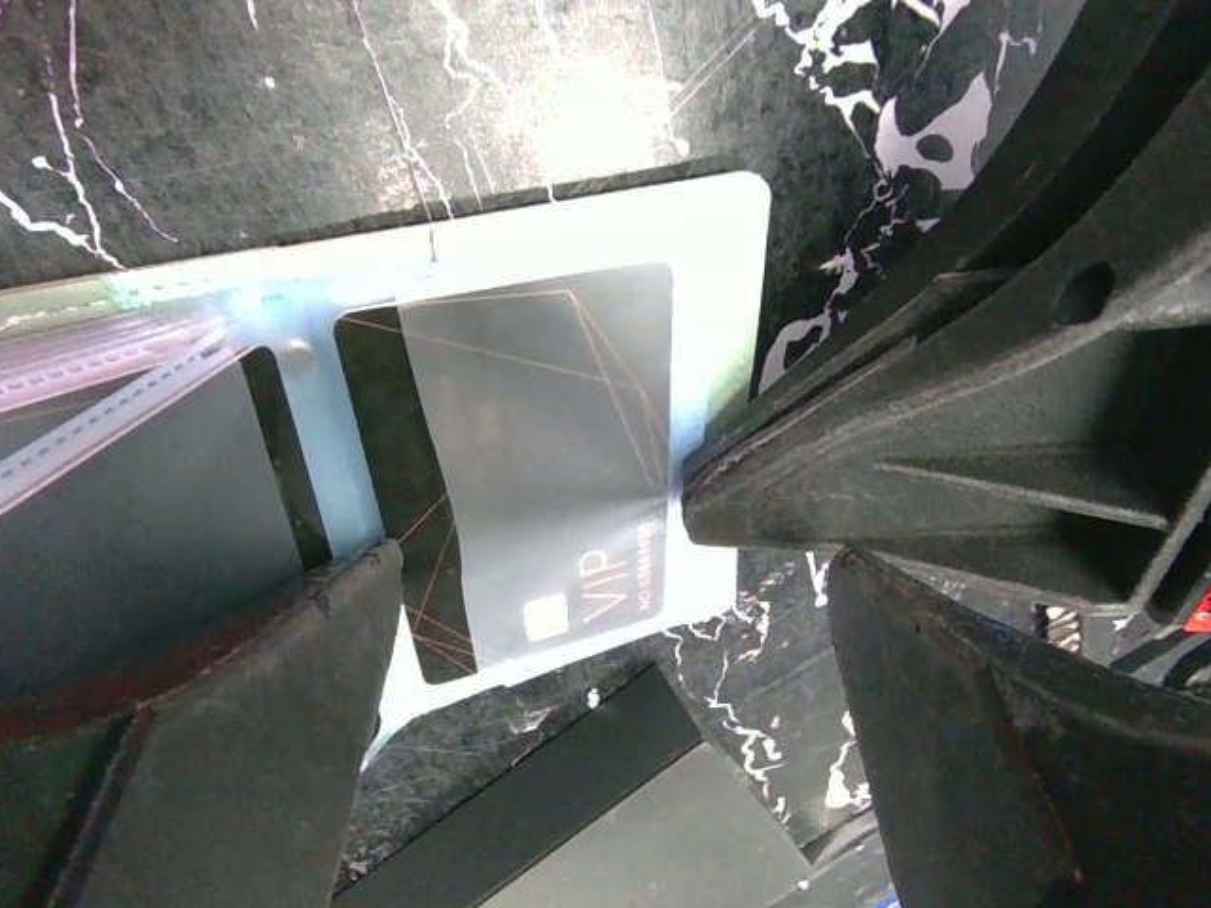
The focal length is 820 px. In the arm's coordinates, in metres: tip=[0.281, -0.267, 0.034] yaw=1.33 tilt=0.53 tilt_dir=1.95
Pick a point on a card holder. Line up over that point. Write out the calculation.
Card holder: at (555, 216)
Spot straight below the gripper: (582, 520)
Error right in the picture ≈ -0.001 m
Error up in the picture ≈ 0.057 m
Picture right, in the arm's axes = (cos(yaw), sin(yaw)) = (cos(1.33), sin(1.33)) = (0.238, 0.971)
Picture up, in the arm's axes = (-sin(yaw), cos(yaw)) = (-0.971, 0.238)
Move = error right × picture right + error up × picture up = -0.001 × (0.238, 0.971) + 0.057 × (-0.971, 0.238) = (-0.056, 0.013) m
Goal = tip + move = (0.281, -0.267) + (-0.056, 0.013) = (0.225, -0.254) m
Distance to move = √((-0.056)² + 0.013²) = 0.057 m
Lined up already (within 0.02 m)? 0.057 ≥ 0.02, so no
